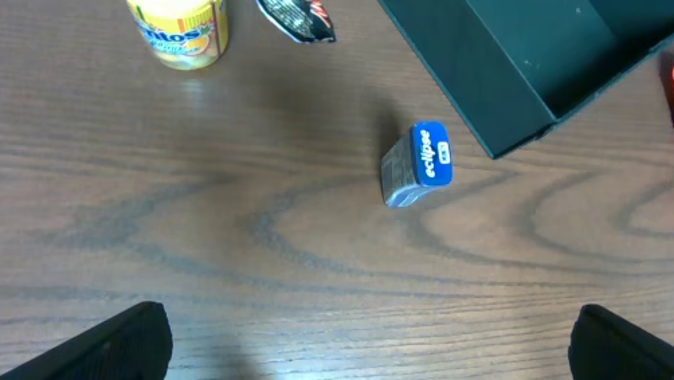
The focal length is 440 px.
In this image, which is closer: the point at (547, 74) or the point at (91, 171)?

The point at (91, 171).

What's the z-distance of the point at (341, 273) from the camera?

About 30.7 cm.

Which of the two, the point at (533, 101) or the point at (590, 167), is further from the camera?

The point at (590, 167).

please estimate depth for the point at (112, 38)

About 31.0 cm.

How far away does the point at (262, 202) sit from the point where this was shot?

About 30.6 cm.

